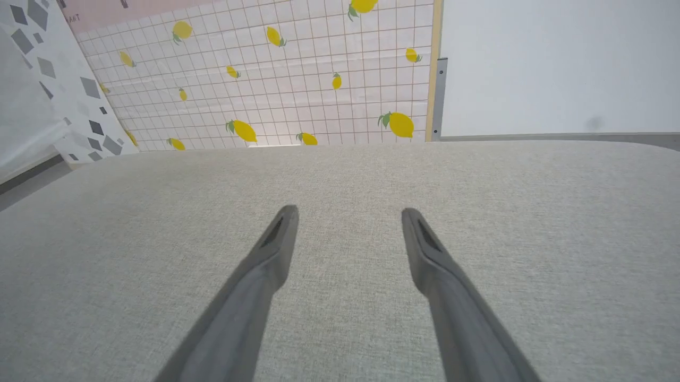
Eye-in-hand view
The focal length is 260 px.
Operator: Work out how far point 539,222 is from the camera's viewpoint.
Robot: about 9.0 inches
Operator: Could you figure out which of point 523,210 and point 564,171 is farther away?
Robot: point 564,171
Operator: Work out how far point 373,220 is from the camera's viewpoint.
Robot: about 9.7 inches
